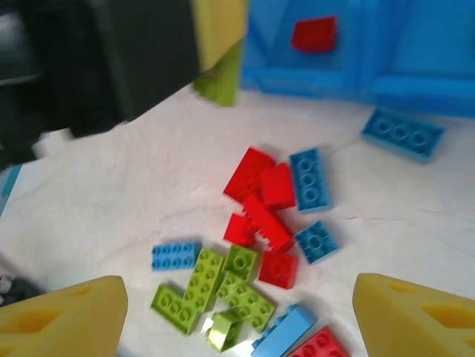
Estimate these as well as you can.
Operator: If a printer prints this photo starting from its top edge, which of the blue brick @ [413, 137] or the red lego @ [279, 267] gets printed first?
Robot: The blue brick
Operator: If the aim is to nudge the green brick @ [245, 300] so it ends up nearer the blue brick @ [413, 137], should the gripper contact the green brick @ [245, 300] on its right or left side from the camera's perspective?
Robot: Left
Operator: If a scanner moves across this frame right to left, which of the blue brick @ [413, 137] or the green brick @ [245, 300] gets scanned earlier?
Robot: The blue brick
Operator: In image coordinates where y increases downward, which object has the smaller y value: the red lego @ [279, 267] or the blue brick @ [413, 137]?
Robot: The blue brick
